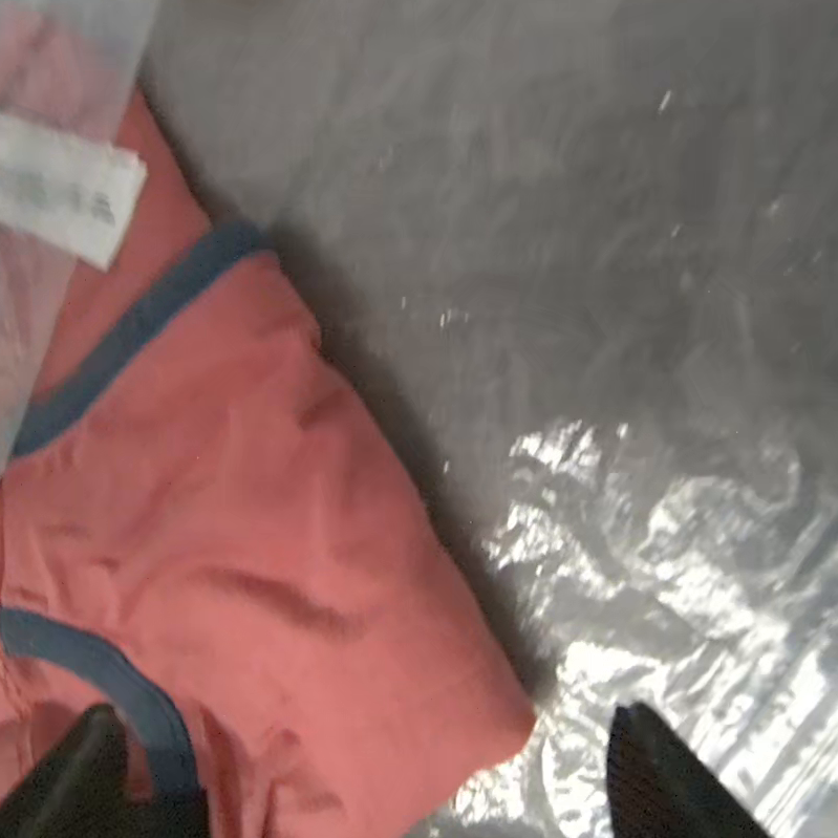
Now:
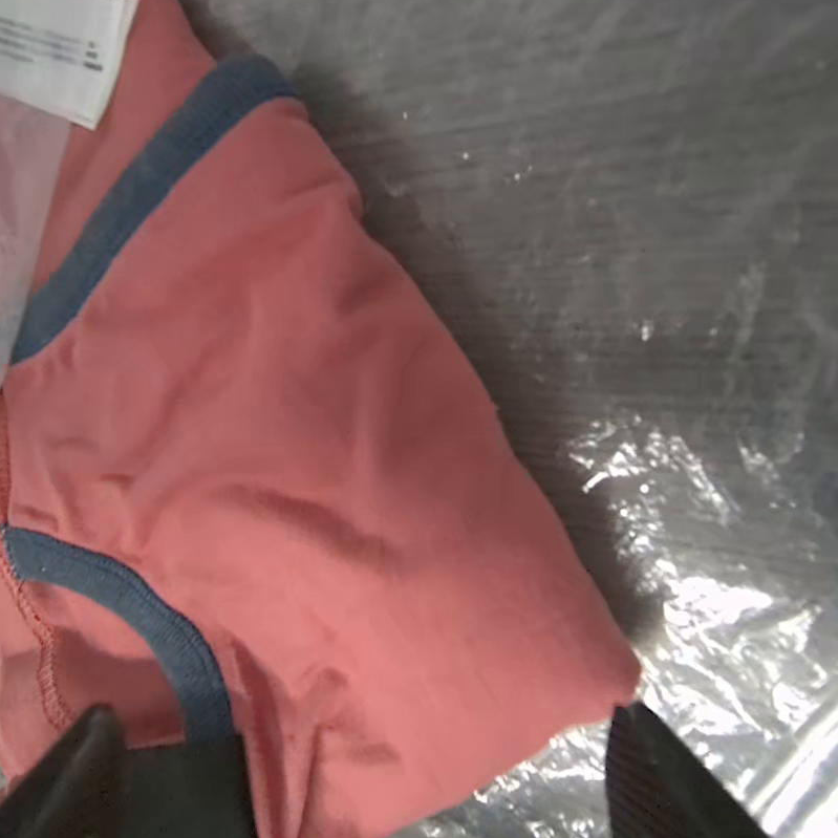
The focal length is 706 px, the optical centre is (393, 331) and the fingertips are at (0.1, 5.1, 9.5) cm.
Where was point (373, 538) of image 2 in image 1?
[323, 610]
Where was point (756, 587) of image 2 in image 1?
[624, 650]
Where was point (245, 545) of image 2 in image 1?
[215, 619]
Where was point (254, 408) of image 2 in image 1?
[228, 502]
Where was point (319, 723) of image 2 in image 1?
[274, 778]
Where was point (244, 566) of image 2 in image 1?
[213, 638]
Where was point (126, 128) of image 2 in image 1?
[132, 271]
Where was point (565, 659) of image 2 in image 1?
[476, 710]
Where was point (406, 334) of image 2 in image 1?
[354, 443]
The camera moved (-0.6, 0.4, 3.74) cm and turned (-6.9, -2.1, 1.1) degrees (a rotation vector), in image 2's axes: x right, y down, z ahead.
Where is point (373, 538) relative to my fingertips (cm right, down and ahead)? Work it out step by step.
In image 1: (323, 610)
Lens distortion: small, but non-square pixels can throw off triangulation
Estimated depth ≈ 14.2 cm
Right of the camera ≈ -0.4 cm
Down from the camera ≈ 3.9 cm
From the fingertips = (right, down, depth) - fingertips = (-0.4, 3.9, 14.2) - (0.1, 5.1, 9.5) = (-0.5, -1.2, 4.7) cm
Between the fingers? no
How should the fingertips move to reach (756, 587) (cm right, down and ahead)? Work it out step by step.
In image 1: (624, 650)
Lens distortion: small
Without the rotation = (624, 650) rotated by (6.9, 2.1, -1.1) degrees = (647, 551)
Disparity in x = 647 - 756 = -109 px
Pixels from centre = 647 - 393 = 254 px
Depth = (focal length * move right - pixels from centre * move ahead) / disparity = (706 * (-0.6) - 254 * 3.74) / (-109) = (-423.6 - 949.96) / (-109) = -1373.56 / (-109) = 12.6 cm
Right of the camera ≈ 6.5 cm
Down from the camera ≈ 4.3 cm
From the fingertips = (right, down, depth) - fingertips = (6.5, 4.3, 12.6) - (0.1, 5.1, 9.5) = (6.4, -0.8, 3.1) cm
Between the fingers? no
